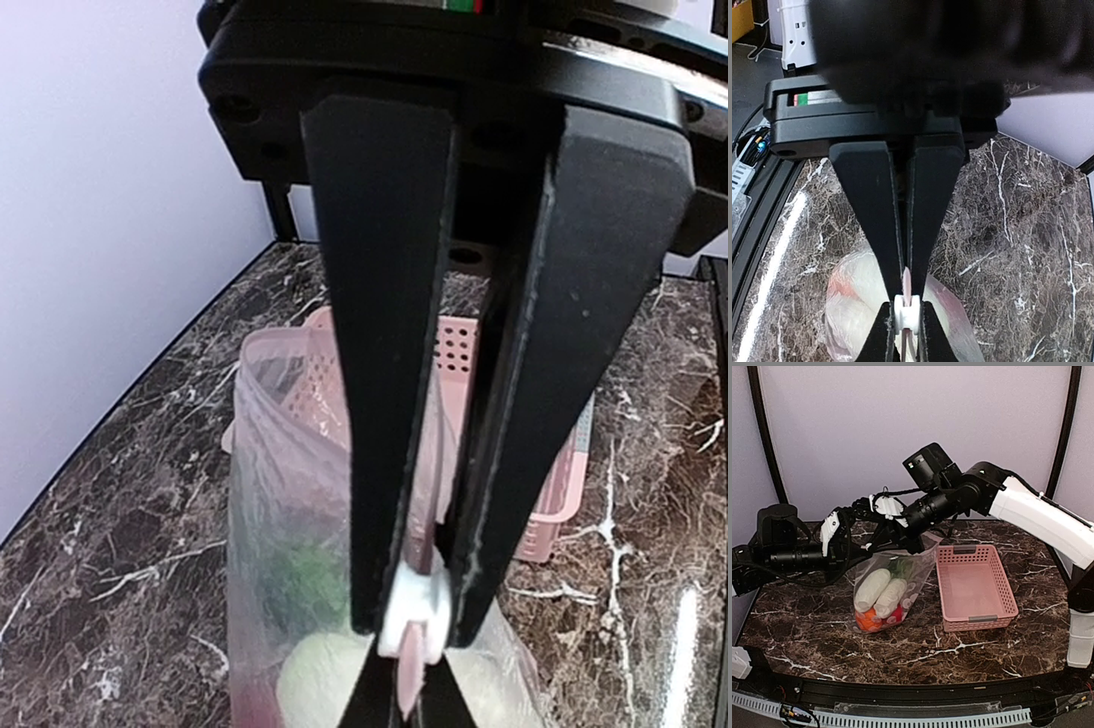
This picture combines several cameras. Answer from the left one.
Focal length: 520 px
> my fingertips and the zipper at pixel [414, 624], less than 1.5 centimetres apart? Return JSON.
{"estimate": false}
